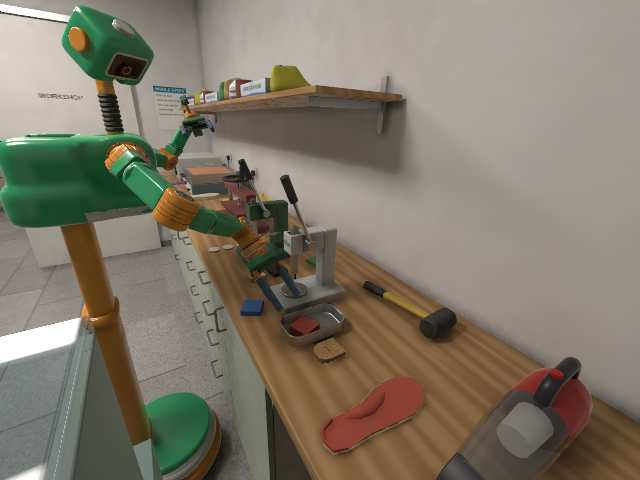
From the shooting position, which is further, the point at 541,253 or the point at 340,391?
the point at 541,253

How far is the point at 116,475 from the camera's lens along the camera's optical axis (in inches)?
9.54

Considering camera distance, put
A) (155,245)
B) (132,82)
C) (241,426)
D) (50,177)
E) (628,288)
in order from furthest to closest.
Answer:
(155,245) > (241,426) > (132,82) > (50,177) > (628,288)

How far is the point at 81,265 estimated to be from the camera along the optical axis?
2.652 ft

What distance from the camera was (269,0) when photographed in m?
1.550

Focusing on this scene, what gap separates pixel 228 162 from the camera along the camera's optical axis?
8.922 feet

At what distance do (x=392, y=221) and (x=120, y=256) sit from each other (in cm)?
319.8

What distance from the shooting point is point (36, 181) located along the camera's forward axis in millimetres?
649

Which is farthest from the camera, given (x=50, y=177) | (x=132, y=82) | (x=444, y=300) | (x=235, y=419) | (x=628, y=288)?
(x=235, y=419)

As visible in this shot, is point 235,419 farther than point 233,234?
Yes

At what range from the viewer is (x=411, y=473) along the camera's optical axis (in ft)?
1.546

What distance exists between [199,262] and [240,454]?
908mm

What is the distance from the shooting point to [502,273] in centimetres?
74.6

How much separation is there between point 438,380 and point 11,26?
3.653m

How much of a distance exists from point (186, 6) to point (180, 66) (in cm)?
53.0

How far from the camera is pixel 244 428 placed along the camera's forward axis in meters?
1.135

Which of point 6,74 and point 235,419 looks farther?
point 6,74

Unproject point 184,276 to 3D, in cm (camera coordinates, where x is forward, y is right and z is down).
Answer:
(251.2, -118.8, 32.0)

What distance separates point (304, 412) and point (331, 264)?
448 millimetres

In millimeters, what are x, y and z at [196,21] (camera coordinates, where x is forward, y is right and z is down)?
(2840, -1224, -2165)

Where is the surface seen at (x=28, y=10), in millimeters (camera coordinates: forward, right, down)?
(2225, -2264, -1782)

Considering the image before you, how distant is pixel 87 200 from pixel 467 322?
1.067 meters

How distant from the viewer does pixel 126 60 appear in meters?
0.698
